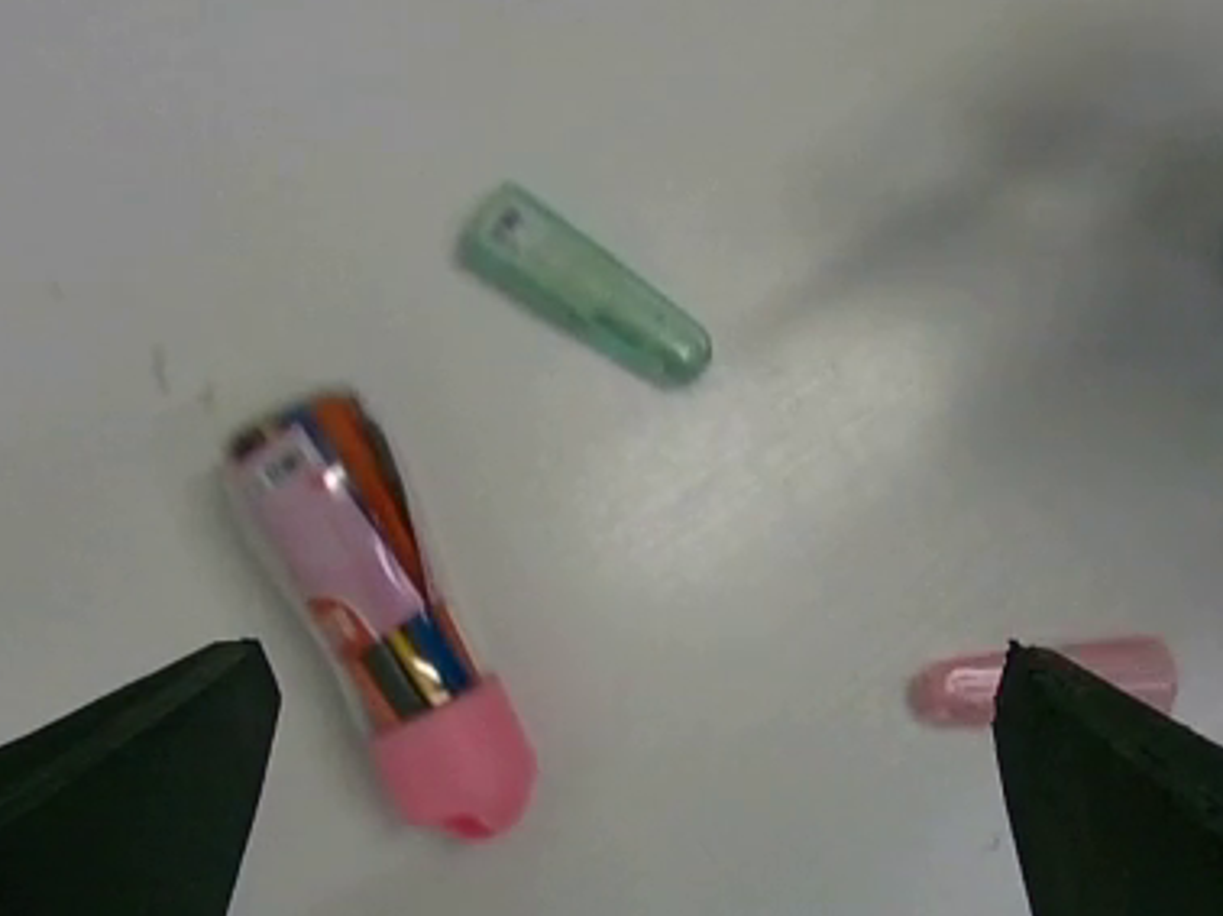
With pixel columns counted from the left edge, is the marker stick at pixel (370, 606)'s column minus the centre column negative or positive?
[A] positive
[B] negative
[B]

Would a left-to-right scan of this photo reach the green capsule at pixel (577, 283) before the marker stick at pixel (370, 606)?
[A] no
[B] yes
[A]

